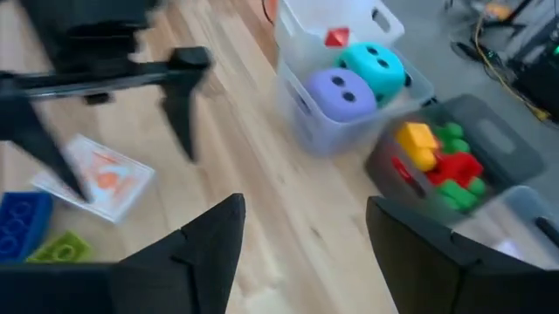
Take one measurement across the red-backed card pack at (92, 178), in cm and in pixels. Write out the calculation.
Physical span ≈ 6.8 cm
Edge pixels: (79, 207), (107, 147)
Apparent span = √((107 - 79)² + (207 - 147)²) = 66 px
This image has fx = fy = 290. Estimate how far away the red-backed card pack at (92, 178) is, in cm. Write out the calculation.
Depth = focal length × physical span / apparent span = 290 × 6.8 / 66 = 29.9 cm
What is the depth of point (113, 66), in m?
0.210
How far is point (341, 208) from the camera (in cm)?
35.3
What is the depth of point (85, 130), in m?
0.331
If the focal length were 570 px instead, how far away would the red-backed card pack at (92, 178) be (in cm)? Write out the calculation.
Depth = focal length × physical span / apparent span = 570 × 6.8 / 66 = 58.7 cm
